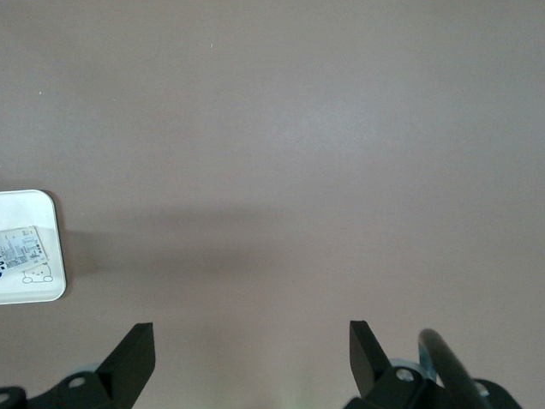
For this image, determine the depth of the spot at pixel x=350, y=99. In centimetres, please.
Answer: 60.6
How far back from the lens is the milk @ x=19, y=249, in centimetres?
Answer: 63.2
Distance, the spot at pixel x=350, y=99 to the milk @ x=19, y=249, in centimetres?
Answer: 68.8
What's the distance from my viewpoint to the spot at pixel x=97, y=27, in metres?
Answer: 0.592
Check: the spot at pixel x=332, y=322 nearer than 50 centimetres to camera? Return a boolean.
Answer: False
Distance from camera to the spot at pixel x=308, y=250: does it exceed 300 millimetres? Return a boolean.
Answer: True
